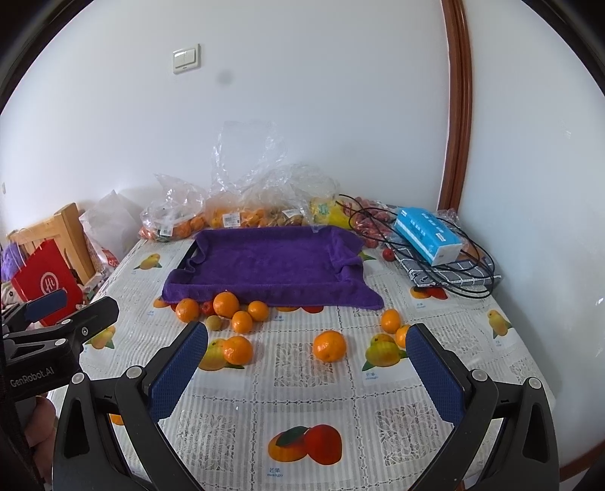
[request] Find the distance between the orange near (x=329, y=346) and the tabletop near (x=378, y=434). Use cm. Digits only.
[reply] 13.4
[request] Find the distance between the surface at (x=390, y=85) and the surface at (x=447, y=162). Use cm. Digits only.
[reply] 30.0
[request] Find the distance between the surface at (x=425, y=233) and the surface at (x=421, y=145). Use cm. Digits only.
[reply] 34.2
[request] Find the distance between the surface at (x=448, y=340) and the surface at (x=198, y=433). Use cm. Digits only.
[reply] 38.2
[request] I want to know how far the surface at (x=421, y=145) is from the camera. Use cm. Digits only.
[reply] 59.2
